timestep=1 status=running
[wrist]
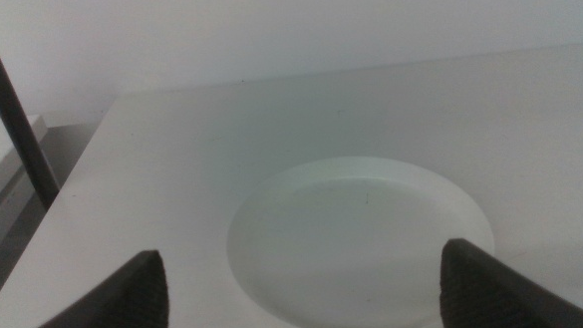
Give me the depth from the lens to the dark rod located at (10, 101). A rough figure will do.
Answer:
375 millimeters
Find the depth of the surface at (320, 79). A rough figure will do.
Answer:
644 millimeters
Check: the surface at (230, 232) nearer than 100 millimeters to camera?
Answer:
no
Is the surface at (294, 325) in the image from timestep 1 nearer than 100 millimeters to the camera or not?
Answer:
no
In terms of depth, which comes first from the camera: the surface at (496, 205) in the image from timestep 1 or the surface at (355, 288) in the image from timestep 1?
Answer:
the surface at (355, 288) in the image from timestep 1
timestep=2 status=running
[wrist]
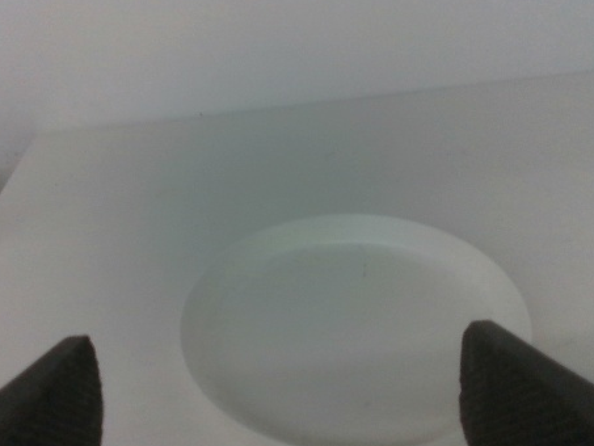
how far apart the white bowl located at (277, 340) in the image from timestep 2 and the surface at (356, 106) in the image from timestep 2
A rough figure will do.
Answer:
363 millimeters
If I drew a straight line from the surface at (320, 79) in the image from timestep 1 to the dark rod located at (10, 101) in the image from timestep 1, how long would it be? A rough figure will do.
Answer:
390 millimeters
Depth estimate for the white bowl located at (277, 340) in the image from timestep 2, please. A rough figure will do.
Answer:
337 millimeters
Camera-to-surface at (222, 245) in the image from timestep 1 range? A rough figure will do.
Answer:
357 millimeters
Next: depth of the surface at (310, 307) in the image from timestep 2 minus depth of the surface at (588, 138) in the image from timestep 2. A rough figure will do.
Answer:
-174 millimeters
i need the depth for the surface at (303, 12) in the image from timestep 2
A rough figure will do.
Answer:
570 millimeters
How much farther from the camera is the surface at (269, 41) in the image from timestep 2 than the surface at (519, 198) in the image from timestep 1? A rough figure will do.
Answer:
209 millimeters
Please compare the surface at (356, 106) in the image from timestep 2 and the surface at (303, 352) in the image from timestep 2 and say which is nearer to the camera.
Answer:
the surface at (303, 352) in the image from timestep 2
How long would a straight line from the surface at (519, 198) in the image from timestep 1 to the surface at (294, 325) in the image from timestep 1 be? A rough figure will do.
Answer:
219 millimeters
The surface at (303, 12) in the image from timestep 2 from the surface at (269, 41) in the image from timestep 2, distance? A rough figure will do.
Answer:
42 millimeters
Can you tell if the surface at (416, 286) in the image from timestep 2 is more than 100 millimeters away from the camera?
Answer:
yes
